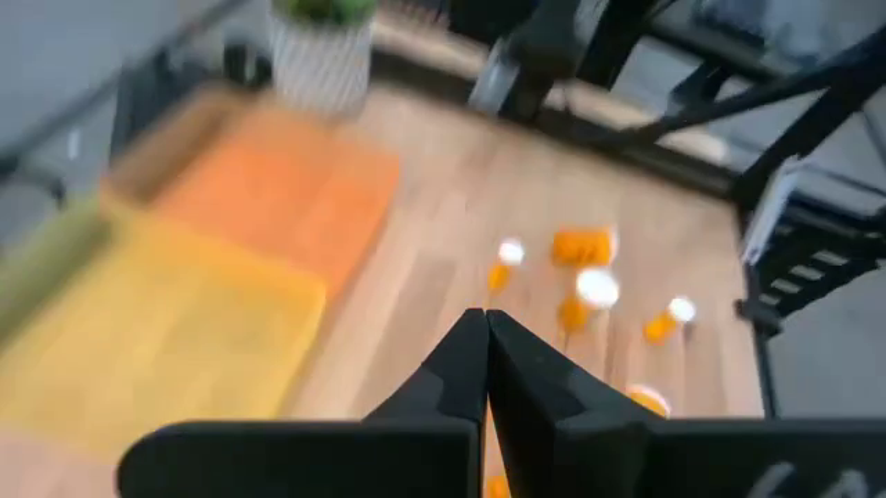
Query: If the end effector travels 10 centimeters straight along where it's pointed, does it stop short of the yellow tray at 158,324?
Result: yes
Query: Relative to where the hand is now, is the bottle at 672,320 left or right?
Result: right
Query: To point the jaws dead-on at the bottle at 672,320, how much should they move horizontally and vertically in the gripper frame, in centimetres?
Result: right by 22.9 centimeters; down by 17.4 centimeters
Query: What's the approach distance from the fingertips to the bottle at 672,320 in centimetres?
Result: 32.6 centimeters
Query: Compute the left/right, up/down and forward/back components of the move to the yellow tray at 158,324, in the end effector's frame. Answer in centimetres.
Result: left by 28.2 centimeters; down by 15.0 centimeters; forward by 27.3 centimeters
